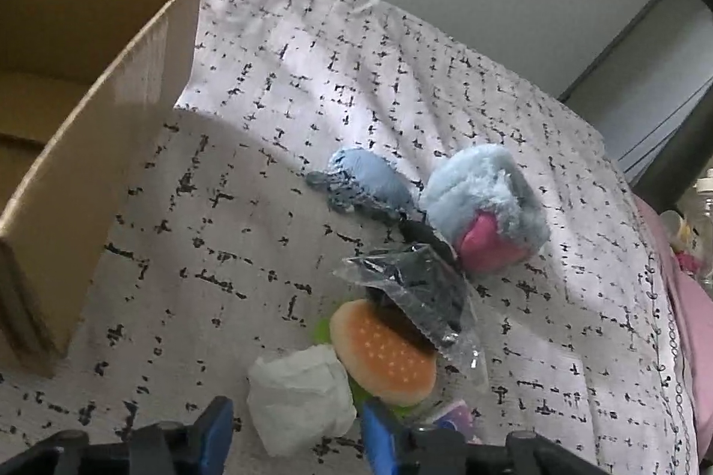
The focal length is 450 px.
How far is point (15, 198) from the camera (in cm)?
8.8
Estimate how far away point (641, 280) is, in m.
0.367
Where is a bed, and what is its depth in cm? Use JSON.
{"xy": [515, 98], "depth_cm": 42.9}
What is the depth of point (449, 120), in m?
0.372
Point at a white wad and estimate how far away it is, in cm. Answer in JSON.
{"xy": [302, 401], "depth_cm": 16.9}
